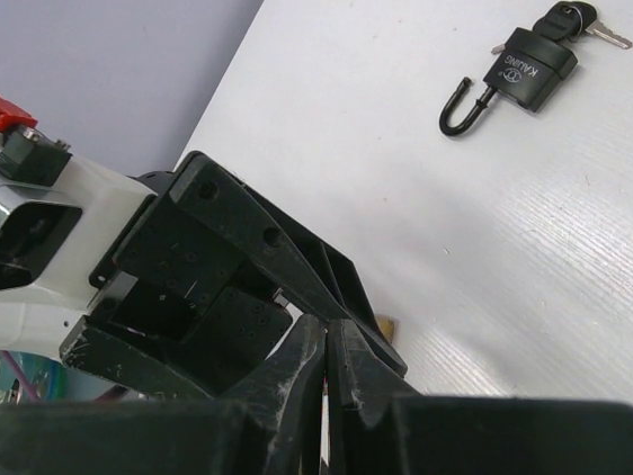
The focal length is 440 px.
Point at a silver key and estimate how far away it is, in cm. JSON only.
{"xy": [597, 28], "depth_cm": 33.8}
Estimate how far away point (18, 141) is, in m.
0.146
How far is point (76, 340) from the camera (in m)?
0.175
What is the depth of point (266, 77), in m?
0.620
